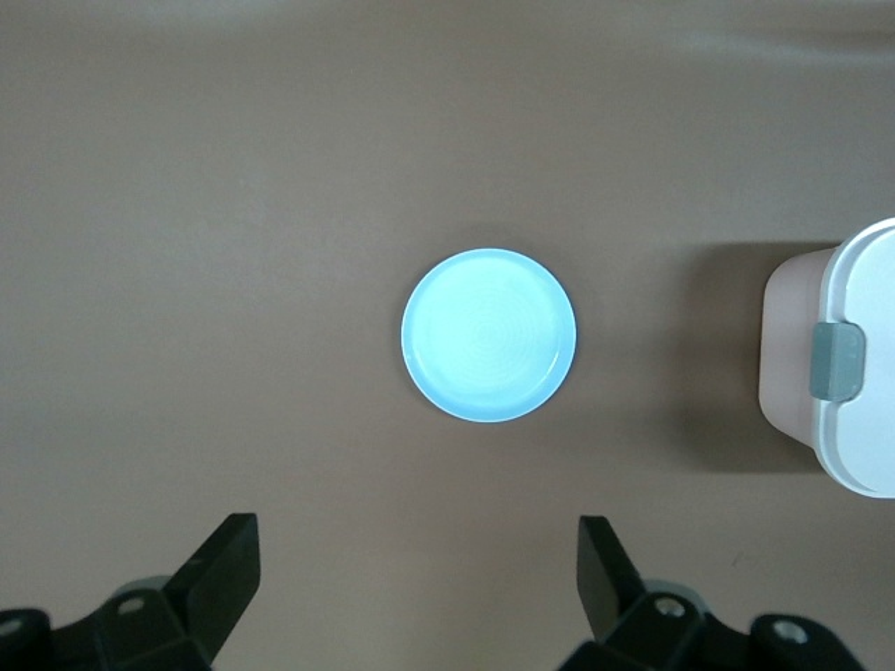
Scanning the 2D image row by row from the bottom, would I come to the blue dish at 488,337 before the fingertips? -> no
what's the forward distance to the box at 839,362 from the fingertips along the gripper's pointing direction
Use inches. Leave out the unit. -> 11.1
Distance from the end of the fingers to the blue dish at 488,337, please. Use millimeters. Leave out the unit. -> 435
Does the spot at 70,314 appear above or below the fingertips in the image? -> above
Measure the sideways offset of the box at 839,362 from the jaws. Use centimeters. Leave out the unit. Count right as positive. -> +32.9
